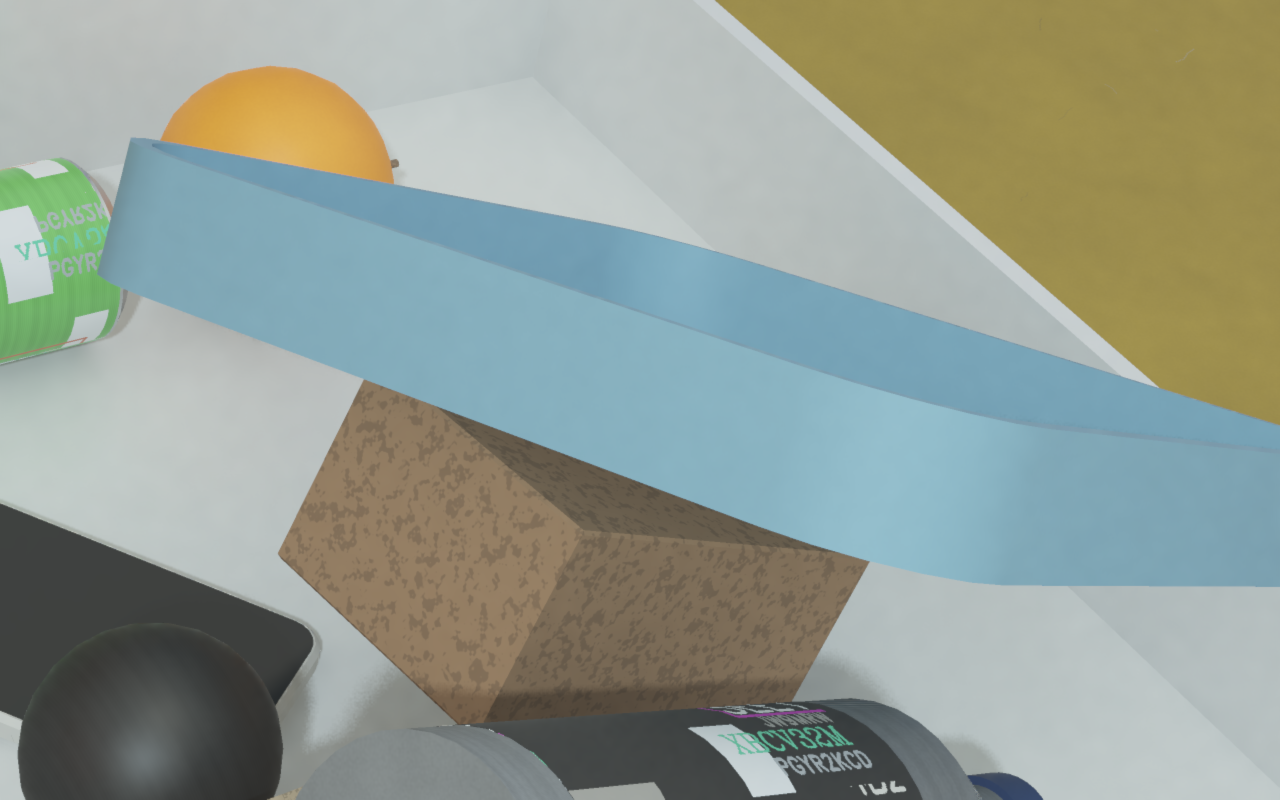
Of the two, the tray seen at (711,387) and the point at (733,323), which is closest to the camera? Tell me briefly.
The closer one is the tray seen at (711,387).

the point at (651,232) further from lens than the box seen at (551,574)
Reply YES or NO.
YES.

Give me the range from the camera to the point at (274,110). Tell me briefly.
That's 80.8 centimeters.

depth of the point at (22,672)
Tell me briefly.
I'd estimate 70.5 centimeters.

Nearer to camera: the point at (34,319), or the point at (674,787)? Tell me briefly.
The point at (674,787), by the look of it.

How far does the point at (264,591) lie from the point of view of this shot? Tell me briefly.
Its depth is about 75.8 centimeters.

Quick check: how far is the box seen at (551,574) from the point at (733,323)? Tell me briefly.
It comes to 23.9 centimeters.

How far are the tray seen at (711,387) and the point at (22,672) from each other? Tell me briefly.
approx 24.6 centimeters

